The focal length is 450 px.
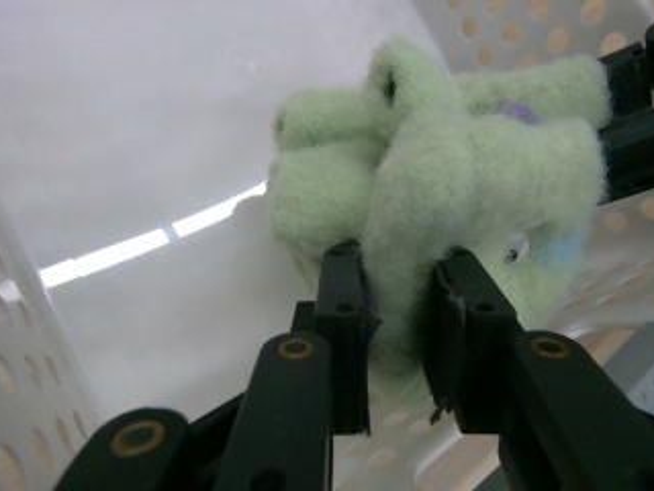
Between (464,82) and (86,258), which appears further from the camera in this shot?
(86,258)

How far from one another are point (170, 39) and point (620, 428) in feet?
0.601

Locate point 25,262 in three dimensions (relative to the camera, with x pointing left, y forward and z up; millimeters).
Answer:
(89, 137, -5)

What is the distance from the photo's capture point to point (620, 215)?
17.3 centimetres

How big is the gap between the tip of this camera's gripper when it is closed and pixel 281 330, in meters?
0.062

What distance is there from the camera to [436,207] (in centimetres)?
8.1

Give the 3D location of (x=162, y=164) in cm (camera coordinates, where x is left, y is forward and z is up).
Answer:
(5.7, 15.9, 2.8)

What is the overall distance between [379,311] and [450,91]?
0.055 meters

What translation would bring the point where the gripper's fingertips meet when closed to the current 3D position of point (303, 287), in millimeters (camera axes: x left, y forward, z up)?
(26, 53, -8)

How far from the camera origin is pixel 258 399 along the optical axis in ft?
0.191

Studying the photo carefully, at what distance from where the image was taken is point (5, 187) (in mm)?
141

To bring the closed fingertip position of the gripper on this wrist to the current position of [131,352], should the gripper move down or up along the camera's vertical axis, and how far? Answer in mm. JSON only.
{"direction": "down", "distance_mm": 26}

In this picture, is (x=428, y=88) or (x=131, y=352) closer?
(x=428, y=88)

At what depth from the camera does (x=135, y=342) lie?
0.143 metres

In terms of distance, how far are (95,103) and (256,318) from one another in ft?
0.300

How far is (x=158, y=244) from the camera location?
0.499 feet

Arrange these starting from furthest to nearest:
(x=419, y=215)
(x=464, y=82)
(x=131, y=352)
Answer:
1. (x=131, y=352)
2. (x=464, y=82)
3. (x=419, y=215)

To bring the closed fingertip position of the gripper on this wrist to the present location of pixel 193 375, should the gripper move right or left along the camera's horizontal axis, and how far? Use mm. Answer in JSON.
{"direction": "left", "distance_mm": 61}

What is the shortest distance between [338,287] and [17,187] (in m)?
0.116

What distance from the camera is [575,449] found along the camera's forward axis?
0.047 m

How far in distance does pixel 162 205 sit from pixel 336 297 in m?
0.099

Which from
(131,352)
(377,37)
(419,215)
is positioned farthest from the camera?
(377,37)

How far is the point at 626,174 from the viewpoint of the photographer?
0.337 feet

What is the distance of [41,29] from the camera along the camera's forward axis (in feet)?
0.513

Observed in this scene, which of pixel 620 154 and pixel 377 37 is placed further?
pixel 377 37

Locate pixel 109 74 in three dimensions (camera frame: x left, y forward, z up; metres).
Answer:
(0.076, 0.160, 0.060)

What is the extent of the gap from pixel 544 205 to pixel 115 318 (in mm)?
127
